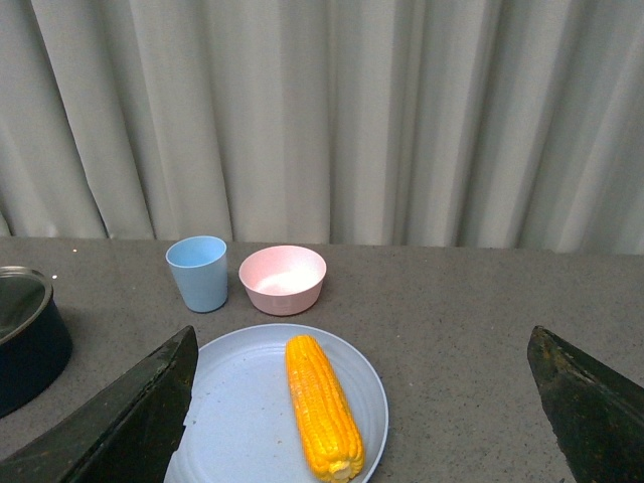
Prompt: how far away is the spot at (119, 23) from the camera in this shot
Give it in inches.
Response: Approximately 21.7 inches.

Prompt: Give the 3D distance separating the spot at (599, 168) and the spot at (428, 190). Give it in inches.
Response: Approximately 9.9 inches.

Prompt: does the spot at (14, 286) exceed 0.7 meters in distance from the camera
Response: No.

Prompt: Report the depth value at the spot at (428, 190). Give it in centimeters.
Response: Approximately 66.8 centimeters.

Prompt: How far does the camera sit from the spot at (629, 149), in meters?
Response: Approximately 0.598 meters.

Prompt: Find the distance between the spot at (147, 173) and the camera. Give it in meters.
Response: Approximately 0.664 meters.

